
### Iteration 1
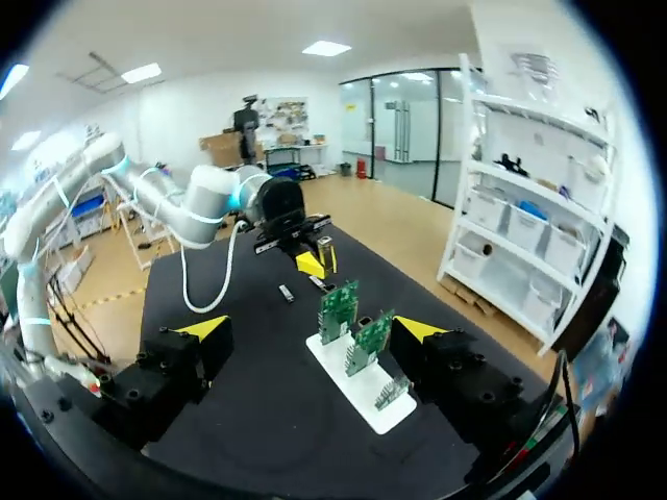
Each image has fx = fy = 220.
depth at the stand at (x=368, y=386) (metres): 0.3
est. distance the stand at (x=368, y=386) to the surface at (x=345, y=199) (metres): 3.2

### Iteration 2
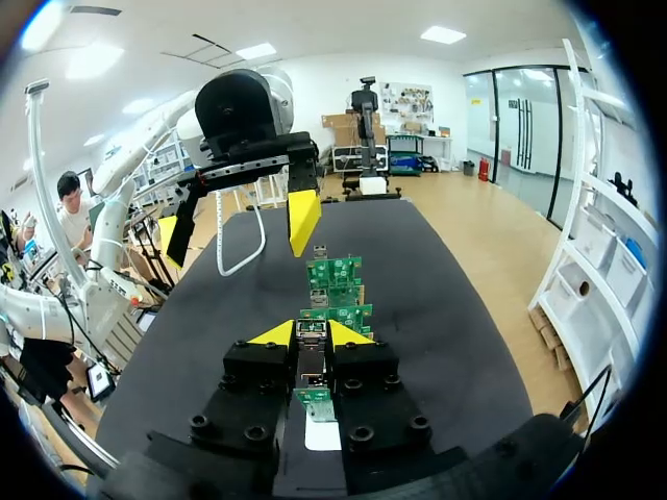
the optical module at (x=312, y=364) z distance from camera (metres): 0.1
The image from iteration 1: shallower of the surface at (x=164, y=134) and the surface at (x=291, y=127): surface at (x=164, y=134)
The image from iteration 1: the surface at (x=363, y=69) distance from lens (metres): 3.5
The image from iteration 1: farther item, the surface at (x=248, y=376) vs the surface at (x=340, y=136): surface at (x=340, y=136)
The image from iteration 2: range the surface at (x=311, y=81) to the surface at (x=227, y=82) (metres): 4.4
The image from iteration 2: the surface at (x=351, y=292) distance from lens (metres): 0.3
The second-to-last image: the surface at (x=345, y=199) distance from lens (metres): 3.3
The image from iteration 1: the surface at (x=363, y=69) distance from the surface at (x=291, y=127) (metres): 2.0
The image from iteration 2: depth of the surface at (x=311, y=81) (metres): 3.4
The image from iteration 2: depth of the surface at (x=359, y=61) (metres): 3.2
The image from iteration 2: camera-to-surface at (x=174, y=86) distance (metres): 2.9
